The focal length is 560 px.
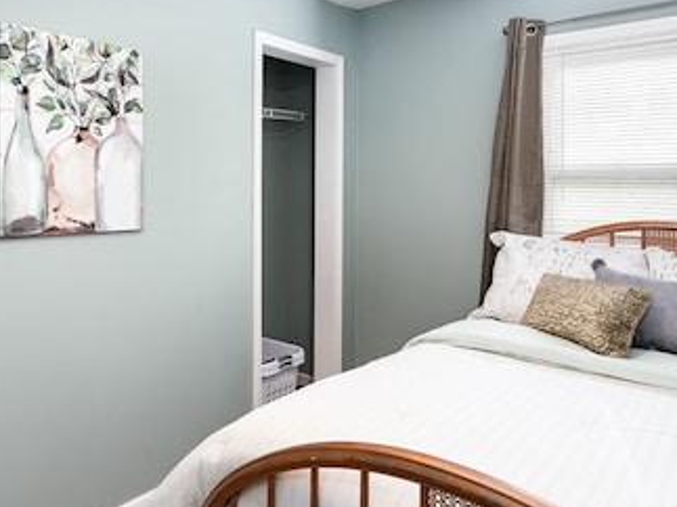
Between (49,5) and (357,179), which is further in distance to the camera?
(357,179)

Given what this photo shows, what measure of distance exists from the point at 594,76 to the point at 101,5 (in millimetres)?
2396

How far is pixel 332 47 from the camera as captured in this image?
3.36 meters

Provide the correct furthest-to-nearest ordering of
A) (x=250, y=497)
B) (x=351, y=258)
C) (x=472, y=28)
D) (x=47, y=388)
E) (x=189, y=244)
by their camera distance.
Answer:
(x=351, y=258) > (x=472, y=28) > (x=189, y=244) > (x=47, y=388) > (x=250, y=497)

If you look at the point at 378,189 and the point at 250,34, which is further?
the point at 378,189

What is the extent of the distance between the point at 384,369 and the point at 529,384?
43 centimetres

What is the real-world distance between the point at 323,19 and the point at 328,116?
1.93ft

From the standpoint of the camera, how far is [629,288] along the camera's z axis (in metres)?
2.24

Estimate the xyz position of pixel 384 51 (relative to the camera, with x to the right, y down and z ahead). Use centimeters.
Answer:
(28, -129, 349)

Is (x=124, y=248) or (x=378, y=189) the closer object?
(x=124, y=248)

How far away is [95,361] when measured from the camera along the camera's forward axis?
2207 mm

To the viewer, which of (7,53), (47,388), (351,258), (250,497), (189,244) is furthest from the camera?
(351,258)

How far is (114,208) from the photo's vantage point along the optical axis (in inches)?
85.6

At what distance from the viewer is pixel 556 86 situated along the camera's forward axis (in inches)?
119

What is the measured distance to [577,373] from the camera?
6.68 feet

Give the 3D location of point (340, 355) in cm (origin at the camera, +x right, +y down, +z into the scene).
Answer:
(-1, 62, 374)

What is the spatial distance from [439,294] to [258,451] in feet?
7.18

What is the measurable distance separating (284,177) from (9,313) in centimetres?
240

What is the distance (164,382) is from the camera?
8.32ft

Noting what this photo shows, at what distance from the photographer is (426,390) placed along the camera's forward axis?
69.7 inches

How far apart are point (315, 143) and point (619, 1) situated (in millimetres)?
1779

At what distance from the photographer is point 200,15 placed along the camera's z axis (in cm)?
247

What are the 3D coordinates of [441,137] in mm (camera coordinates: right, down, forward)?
(581, -695, 3340)
